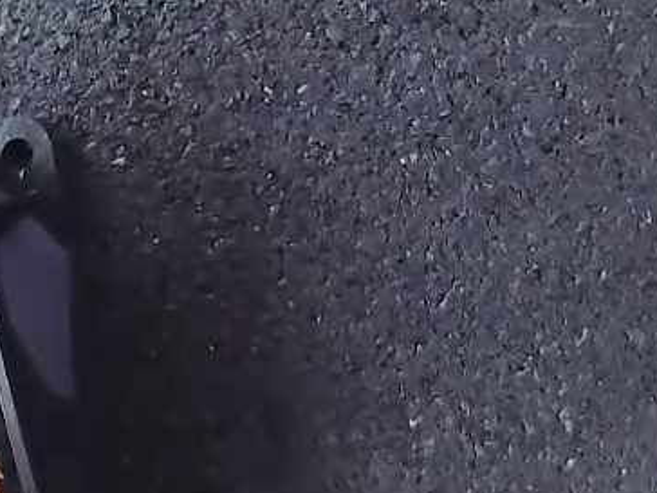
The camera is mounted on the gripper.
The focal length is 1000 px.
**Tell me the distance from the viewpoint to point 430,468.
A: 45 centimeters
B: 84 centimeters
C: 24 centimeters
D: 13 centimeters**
D

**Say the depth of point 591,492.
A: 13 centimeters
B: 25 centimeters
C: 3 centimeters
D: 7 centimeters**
A

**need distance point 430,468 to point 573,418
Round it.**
2 centimeters

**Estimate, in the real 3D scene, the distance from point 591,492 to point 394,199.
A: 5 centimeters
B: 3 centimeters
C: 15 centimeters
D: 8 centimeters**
A

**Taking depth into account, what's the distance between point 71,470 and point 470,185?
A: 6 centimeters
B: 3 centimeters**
A

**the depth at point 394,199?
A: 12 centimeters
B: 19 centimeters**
A

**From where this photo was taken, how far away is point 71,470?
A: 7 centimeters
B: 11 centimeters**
B

